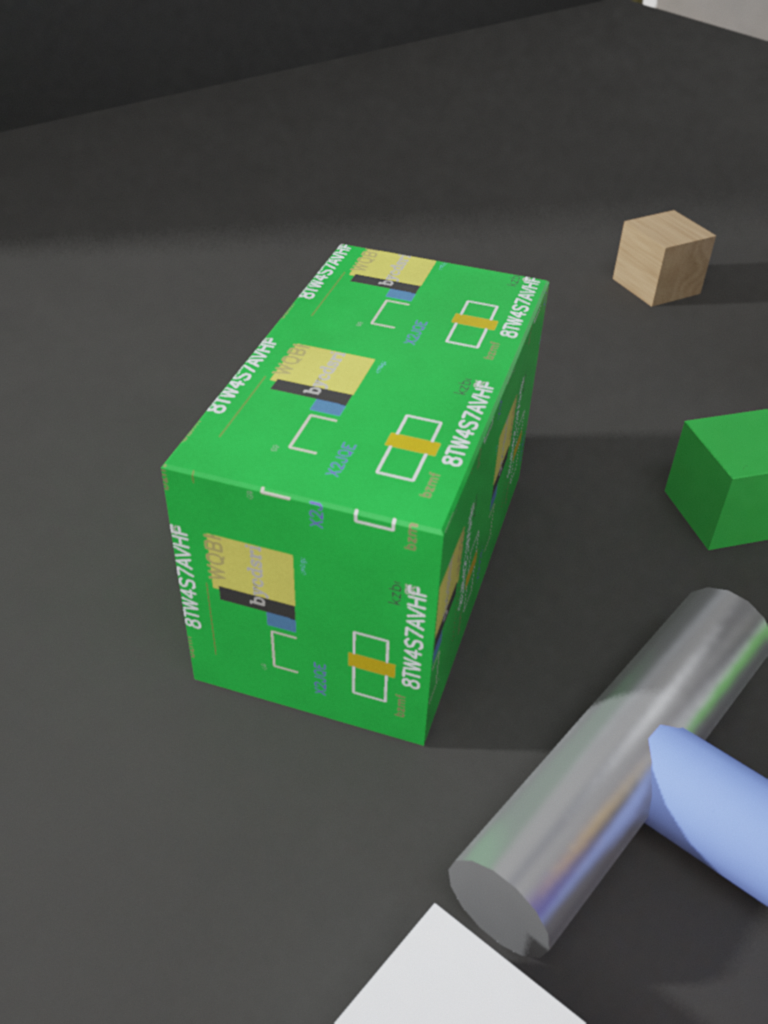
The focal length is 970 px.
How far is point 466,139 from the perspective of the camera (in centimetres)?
58.3

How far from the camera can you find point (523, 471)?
13.67 inches

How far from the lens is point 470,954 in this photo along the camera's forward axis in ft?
0.636

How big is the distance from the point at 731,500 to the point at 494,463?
0.291 ft

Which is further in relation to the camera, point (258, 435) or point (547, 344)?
point (547, 344)

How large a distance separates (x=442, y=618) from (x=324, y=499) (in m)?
0.045

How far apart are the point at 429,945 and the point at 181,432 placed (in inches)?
8.56

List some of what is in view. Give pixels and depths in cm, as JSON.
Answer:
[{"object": "hammer", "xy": [630, 782], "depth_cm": 22.4}]

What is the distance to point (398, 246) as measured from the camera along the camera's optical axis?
476mm

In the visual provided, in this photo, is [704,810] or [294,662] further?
[294,662]

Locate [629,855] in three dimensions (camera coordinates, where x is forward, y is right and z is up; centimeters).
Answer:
(23.7, 6.0, -8.4)

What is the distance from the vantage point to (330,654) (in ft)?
0.807

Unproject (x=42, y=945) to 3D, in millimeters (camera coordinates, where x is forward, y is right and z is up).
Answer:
(217, -76, -96)

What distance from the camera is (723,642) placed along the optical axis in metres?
0.255

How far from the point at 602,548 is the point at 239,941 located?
0.548 feet

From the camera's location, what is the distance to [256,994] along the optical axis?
0.210m

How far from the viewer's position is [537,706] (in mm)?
270

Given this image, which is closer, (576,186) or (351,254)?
(351,254)
